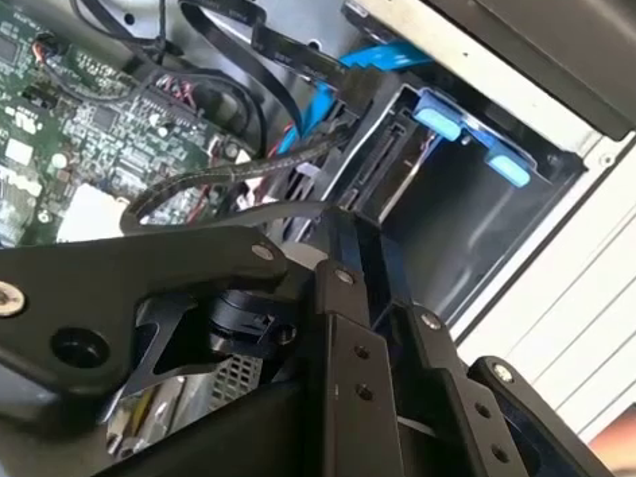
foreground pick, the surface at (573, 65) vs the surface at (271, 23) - the surface at (573, 65)
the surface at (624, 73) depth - 6.4 in
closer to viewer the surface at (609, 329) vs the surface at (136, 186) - the surface at (136, 186)
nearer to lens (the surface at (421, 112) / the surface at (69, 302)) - the surface at (69, 302)
